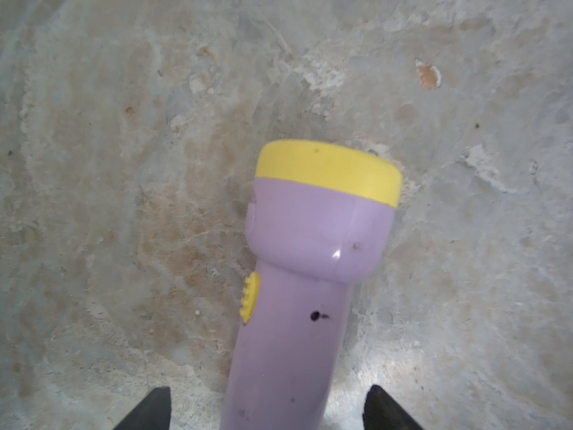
[request] To center the bumpy yellow button at pixel (251, 289) on the gripper's axis, what sideways and vertical motion is required?
[reply] Left by 0.6 centimetres, up by 3.8 centimetres
[request] How much farther forward along the approach axis is the bumpy yellow button at pixel (251, 289) than the fingertips?
[reply] 0.9 centimetres
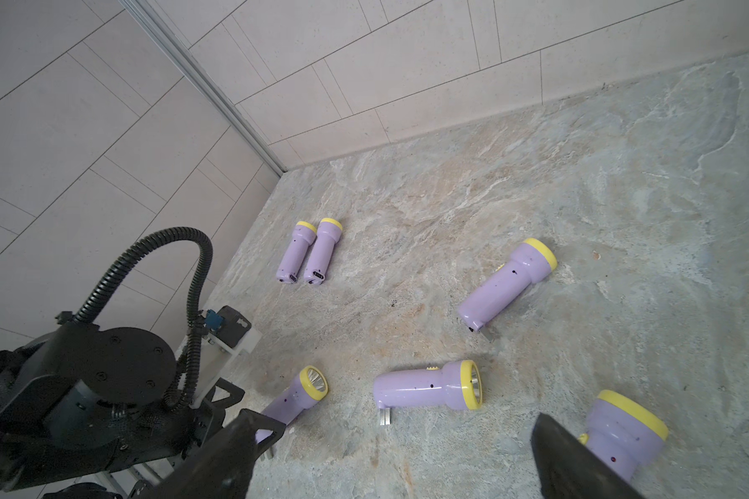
[request] To center the purple flashlight at pixel (626, 433) on the gripper's axis, what sideways and vertical motion is required?
[reply] Right by 18.0 centimetres, down by 11.3 centimetres
[request] How much farther forward along the approach axis is the purple flashlight at pixel (626, 433) than the fingertips?
[reply] 7.8 centimetres
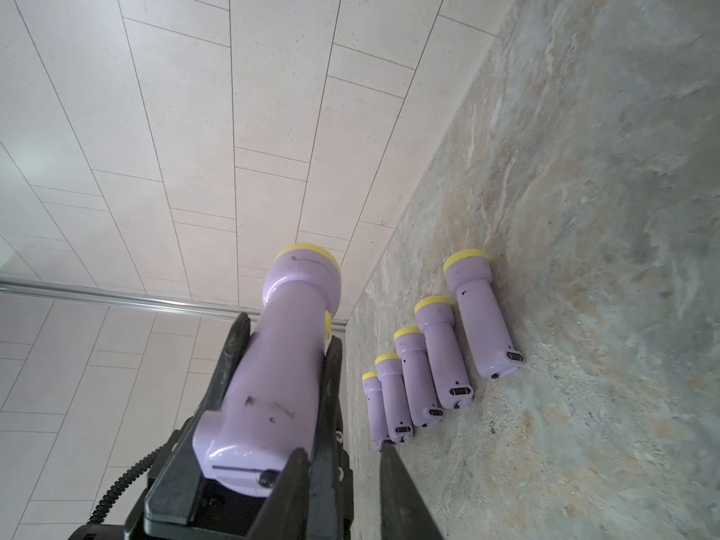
[request] How much farther forward along the approach axis is the lilac plastic flashlight at pixel (498, 358) than the fingertips?
[reply] 15.9 centimetres
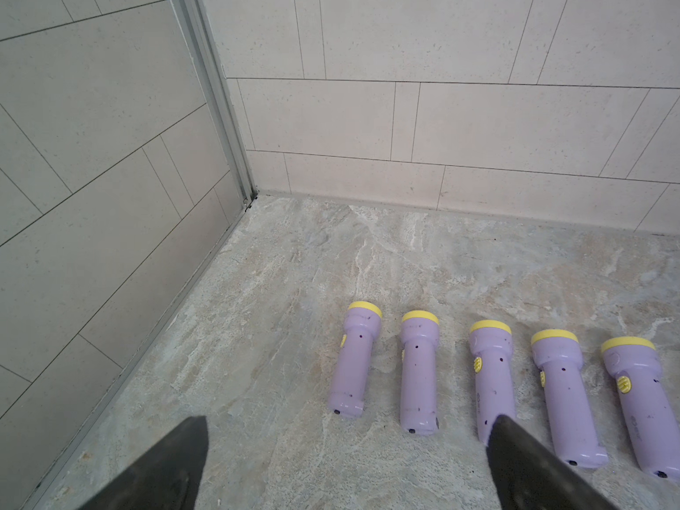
[request] How much farther forward along the approach axis is the glossy lilac plastic flashlight at pixel (631, 358) than the fingertips?
[reply] 17.3 centimetres
